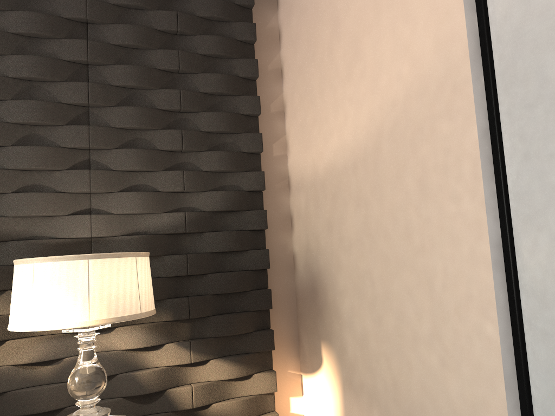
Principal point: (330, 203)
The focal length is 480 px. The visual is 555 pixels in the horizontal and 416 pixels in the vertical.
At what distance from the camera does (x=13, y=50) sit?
6.74 feet

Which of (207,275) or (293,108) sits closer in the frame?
(207,275)

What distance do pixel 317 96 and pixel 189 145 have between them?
2.19 ft

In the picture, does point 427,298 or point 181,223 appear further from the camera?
point 181,223

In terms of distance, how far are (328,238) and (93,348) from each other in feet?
3.29

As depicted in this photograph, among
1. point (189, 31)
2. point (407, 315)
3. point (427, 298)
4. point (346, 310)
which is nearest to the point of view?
point (427, 298)

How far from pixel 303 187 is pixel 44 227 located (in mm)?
1156

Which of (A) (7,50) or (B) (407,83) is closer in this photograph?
(B) (407,83)

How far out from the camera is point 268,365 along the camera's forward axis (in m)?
2.37

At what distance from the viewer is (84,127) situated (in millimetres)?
2113

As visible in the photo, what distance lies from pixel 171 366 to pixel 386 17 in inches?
68.3

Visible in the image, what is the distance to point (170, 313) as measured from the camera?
218 cm

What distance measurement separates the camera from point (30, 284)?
59.1 inches

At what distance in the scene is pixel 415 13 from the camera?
1478mm

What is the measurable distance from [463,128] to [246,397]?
168 centimetres

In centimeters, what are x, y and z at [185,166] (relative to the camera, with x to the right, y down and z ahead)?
(-70, -18, 232)

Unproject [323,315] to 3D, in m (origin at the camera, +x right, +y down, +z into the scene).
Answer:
(-0.03, 0.52, 2.19)

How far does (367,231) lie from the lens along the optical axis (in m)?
1.79

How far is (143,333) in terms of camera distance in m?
2.10

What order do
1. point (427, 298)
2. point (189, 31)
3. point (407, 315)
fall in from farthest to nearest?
point (189, 31), point (407, 315), point (427, 298)

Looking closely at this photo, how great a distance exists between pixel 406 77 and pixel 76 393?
152cm

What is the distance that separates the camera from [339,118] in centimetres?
199

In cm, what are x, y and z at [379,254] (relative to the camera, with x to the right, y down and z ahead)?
(18, 19, 171)
